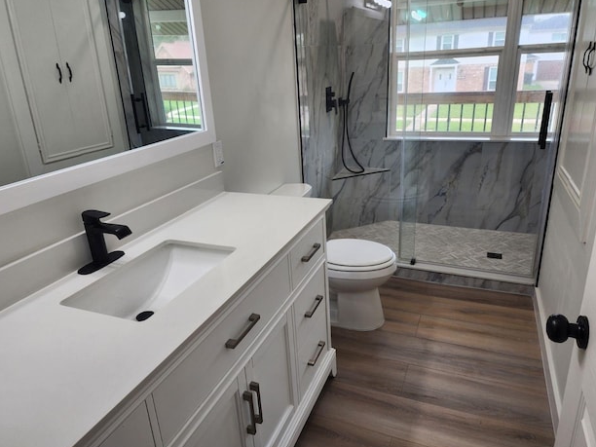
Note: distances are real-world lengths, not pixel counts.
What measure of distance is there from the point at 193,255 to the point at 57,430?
2.66ft

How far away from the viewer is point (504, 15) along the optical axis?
329 centimetres

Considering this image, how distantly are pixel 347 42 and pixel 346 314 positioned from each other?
215 cm

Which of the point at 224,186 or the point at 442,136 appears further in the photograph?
the point at 442,136

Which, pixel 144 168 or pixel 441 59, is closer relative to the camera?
pixel 144 168

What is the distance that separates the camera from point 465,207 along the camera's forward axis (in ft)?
12.1

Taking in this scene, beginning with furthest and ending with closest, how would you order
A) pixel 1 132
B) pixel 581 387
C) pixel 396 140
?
pixel 396 140 → pixel 1 132 → pixel 581 387

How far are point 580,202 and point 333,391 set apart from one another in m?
1.33

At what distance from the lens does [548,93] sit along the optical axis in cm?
241

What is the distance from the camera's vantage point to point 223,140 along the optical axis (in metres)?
2.04

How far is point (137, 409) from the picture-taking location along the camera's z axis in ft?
2.73

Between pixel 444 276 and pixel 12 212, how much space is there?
2.62 m

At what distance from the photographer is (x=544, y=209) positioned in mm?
2625

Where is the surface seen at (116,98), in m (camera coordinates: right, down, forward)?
(-0.62, -0.43, 1.46)

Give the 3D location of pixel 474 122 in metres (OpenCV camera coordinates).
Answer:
(1.48, -0.85, 3.59)

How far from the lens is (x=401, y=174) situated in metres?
3.35

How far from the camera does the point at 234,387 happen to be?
1189 millimetres

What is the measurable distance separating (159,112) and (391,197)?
84.6 inches

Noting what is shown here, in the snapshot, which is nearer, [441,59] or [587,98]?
[587,98]

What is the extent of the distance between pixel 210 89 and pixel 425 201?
2253 millimetres

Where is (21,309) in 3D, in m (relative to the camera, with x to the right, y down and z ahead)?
(-0.72, 0.22, 1.11)

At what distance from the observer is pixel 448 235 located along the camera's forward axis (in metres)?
3.62

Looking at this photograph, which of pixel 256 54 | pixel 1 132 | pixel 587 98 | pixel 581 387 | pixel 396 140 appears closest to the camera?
pixel 581 387
